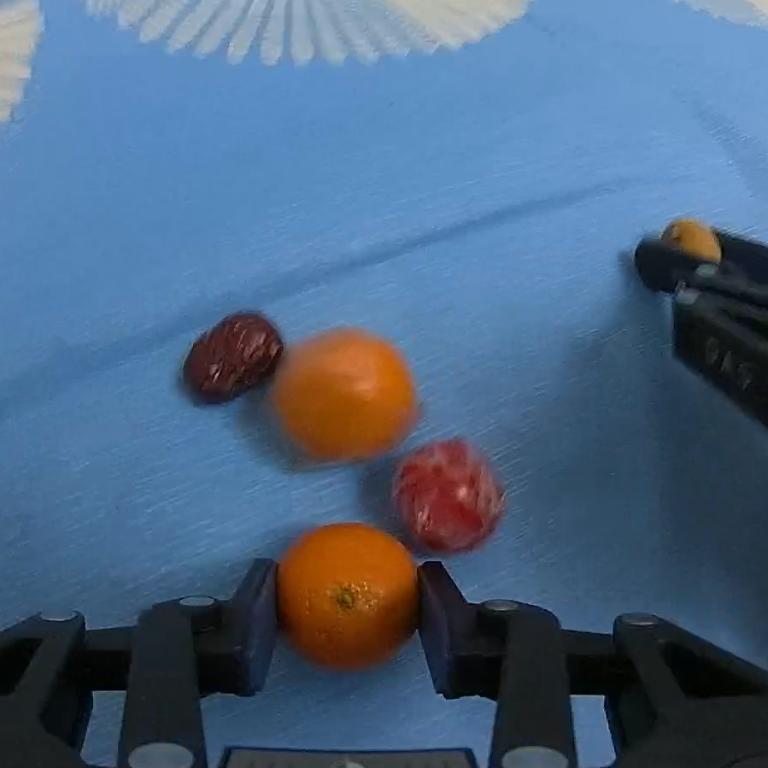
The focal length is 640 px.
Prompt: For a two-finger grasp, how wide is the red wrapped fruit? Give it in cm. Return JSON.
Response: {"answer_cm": 2.6}

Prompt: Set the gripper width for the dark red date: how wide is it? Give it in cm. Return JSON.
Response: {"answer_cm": 2.2}

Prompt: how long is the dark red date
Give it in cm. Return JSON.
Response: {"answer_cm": 3.2}

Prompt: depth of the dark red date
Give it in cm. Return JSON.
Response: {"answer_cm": 17.7}

